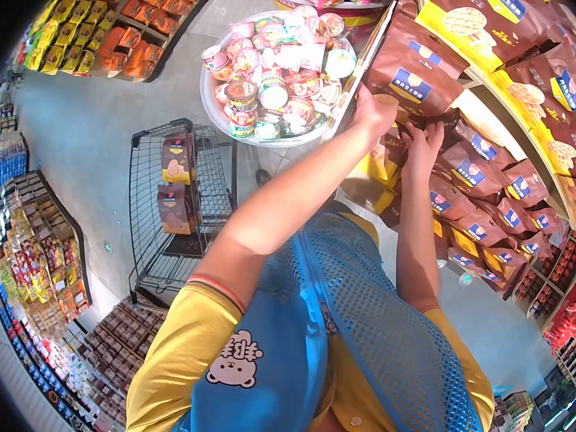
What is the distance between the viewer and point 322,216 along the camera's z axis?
0.520 meters

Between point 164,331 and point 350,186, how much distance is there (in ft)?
2.015

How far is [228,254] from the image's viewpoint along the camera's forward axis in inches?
9.48

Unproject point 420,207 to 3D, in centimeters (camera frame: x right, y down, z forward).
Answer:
(23.2, -1.7, 34.2)

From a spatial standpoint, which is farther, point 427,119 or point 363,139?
point 427,119

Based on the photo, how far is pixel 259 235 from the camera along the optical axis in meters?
0.261

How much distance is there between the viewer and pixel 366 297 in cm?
23.2

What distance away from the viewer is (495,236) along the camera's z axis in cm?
42.1

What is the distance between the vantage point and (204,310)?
19.7 cm

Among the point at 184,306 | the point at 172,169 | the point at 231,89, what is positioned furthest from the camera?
the point at 172,169

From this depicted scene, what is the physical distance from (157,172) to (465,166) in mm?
1214

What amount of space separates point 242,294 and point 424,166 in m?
0.347

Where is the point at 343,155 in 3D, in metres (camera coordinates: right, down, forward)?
(0.074, -0.082, 0.286)

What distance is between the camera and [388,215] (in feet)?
1.868

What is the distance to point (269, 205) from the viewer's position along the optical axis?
0.262 metres

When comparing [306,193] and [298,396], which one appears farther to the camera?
[306,193]

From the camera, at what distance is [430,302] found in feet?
1.123

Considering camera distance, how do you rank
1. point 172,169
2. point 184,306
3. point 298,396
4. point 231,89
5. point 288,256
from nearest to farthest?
point 298,396 → point 184,306 → point 288,256 → point 231,89 → point 172,169

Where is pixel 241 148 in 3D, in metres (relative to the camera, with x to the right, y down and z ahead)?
(-0.342, -0.485, 1.535)

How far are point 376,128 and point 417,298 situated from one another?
31.6 cm

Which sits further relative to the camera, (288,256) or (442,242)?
(442,242)

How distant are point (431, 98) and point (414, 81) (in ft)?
0.160

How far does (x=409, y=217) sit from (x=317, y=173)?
20.3 cm
